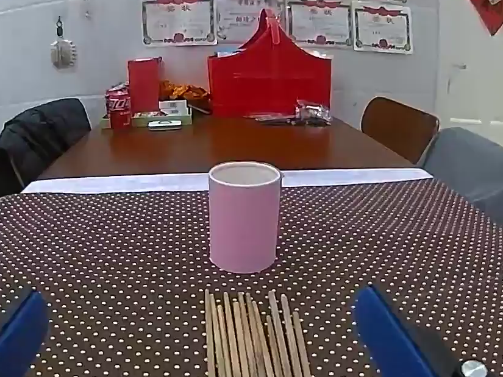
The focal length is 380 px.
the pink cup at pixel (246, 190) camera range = 0.382 m
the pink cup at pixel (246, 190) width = 0.076 m
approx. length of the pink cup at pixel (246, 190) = 0.131 m
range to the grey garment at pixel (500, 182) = 0.569 m
